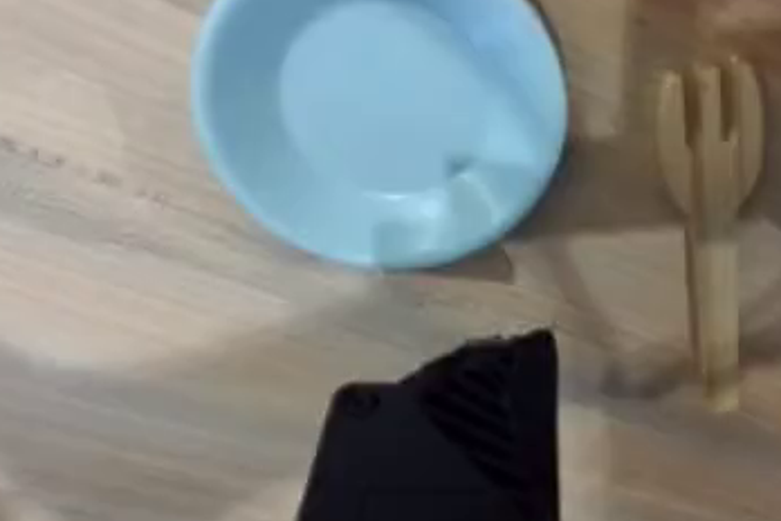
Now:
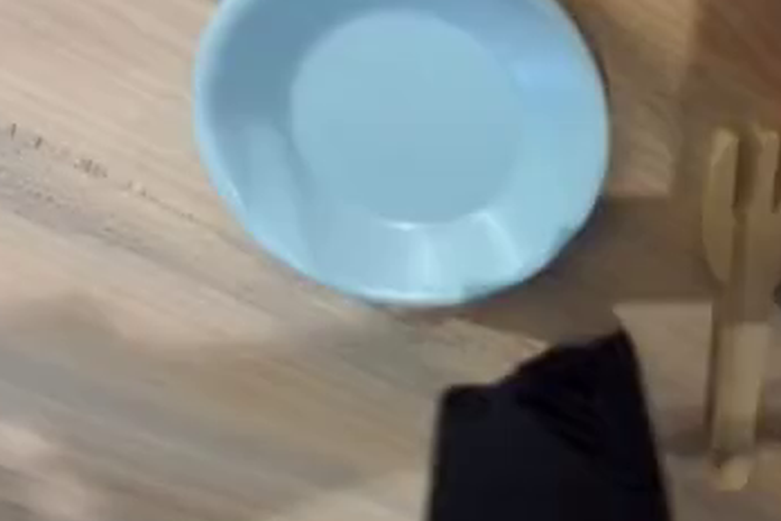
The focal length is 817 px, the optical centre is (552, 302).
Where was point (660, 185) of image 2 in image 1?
[618, 129]
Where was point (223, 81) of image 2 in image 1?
[217, 83]
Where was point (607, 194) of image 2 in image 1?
[571, 142]
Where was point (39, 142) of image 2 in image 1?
[60, 162]
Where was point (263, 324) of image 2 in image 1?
[278, 307]
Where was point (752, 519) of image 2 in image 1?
[751, 439]
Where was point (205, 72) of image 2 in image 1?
[201, 76]
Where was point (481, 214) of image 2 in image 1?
[458, 177]
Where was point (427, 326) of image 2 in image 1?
[425, 290]
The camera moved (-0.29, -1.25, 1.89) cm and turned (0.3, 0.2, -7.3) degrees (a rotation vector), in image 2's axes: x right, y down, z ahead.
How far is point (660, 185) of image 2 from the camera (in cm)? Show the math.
Same point in image 1: (618, 129)
Lens distortion: small
Without the rotation = (618, 129) rotated by (-0.3, -0.2, 7.3) degrees = (636, 143)
Parallax in y = 143 − 185 = -42 px
Pixels from centre = 143 − 302 = -159 px
Depth = (focal length × move down − pixels from centre × move ahead) / parallax = (817 × (-1.25) − (-159) × 1.89) / (-42) = (-1021.25 − (-300.51)) / (-42) = -720.74 / (-42) = 17.2 cm
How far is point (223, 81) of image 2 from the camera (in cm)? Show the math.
Same point in image 1: (217, 83)
Lens distortion: small
Without the rotation = (217, 83) rotated by (-0.3, -0.2, 7.3) degrees = (244, 46)
Parallax in y = 46 − 81 = -35 px
Pixels from centre = 46 − 302 = -256 px
Depth = (focal length × move down − pixels from centre × move ahead) / parallax = (817 × (-1.25) − (-256) × 1.89) / (-35) = (-1021.25 − (-483.84)) / (-35) = -537.41 / (-35) = 15.4 cm
